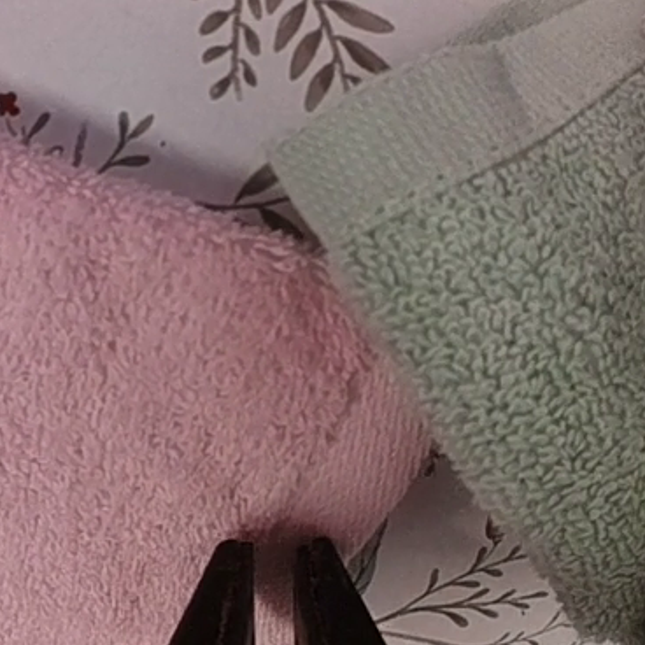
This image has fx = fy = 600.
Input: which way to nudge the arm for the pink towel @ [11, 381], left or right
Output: Left.
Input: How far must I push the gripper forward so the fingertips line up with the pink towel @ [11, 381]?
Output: Approximately 8 millimetres.
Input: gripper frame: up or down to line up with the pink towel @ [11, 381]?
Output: Up.
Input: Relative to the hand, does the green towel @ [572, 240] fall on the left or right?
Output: Right.
